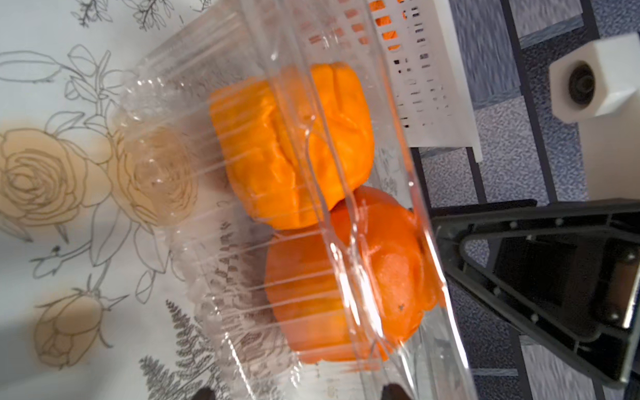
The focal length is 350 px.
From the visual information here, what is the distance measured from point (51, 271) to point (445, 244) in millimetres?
136

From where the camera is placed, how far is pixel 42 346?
0.084 m

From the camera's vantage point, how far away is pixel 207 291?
13.6cm

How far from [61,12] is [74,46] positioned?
0.010 m

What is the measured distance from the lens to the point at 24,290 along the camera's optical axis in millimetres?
83

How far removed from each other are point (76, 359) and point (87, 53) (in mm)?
91

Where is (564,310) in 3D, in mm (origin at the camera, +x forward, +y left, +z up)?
(140, -93, -39)

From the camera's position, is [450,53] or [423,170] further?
[423,170]

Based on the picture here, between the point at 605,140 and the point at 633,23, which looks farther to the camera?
the point at 633,23

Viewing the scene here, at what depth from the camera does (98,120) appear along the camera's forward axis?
4.37 inches

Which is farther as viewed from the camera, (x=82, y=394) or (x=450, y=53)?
(x=450, y=53)

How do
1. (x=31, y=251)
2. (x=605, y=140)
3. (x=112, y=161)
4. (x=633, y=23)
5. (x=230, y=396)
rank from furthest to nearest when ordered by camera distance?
(x=633, y=23)
(x=605, y=140)
(x=230, y=396)
(x=112, y=161)
(x=31, y=251)

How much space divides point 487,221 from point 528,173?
49.4cm

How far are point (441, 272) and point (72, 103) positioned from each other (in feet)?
0.469

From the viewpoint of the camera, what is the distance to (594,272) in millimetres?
136

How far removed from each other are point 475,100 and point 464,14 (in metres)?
0.135

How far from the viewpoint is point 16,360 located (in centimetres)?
7.9

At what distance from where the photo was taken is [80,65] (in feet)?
0.359

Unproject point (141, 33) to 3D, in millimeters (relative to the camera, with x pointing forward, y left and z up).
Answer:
(135, 72, 62)

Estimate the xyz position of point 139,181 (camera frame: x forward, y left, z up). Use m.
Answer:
(0.121, 0.065, 0.006)

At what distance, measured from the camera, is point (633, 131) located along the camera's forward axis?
0.161m

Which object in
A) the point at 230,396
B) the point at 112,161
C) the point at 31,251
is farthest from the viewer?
the point at 230,396

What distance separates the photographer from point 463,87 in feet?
0.690
